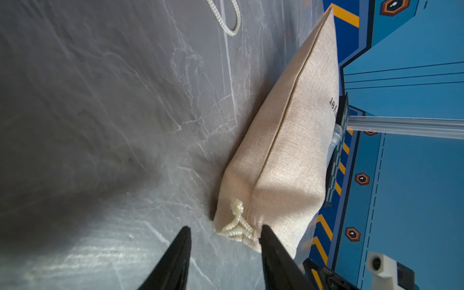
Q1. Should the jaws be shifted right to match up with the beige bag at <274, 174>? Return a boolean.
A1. True

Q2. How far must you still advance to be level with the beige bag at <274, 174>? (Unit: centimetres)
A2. 6.3cm.

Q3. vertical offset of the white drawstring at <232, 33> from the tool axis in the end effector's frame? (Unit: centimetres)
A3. Up by 10.4cm.

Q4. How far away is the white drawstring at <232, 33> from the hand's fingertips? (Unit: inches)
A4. 6.0in.

